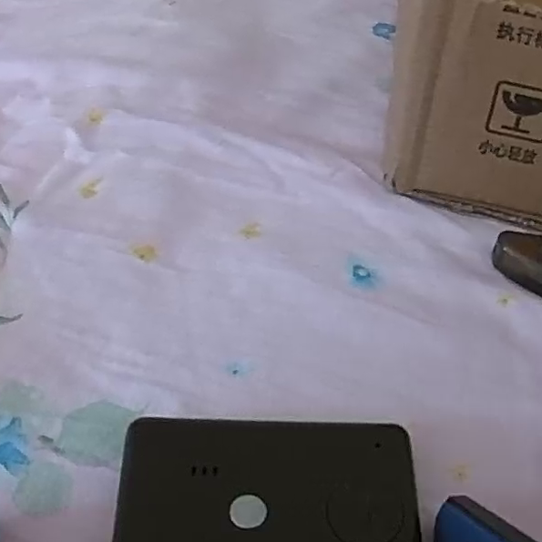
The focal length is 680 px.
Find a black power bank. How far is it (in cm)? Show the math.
Location: (244, 526)
Opposite edges: (115, 523), (419, 532)
Size in pixels = sqrt((419 - 115)**2 + (532 - 523)**2) = 304 px
Actual size ~ 6.5 cm
Distance = focal length * actual size / size in pixels = 680 * 6.5 / 304 = 14.5 cm
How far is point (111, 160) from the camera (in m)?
0.224
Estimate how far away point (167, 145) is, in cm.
22.9
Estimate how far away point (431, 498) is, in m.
0.151
